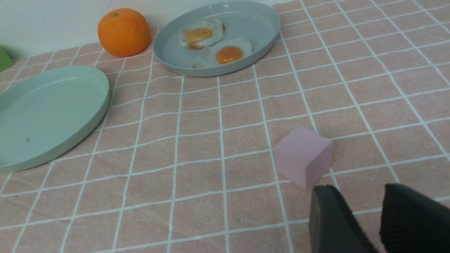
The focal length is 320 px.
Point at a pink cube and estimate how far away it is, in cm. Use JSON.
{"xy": [303, 156], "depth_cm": 24.9}
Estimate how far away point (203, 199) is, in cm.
28.4
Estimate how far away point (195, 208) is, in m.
0.279
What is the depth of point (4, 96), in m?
0.445
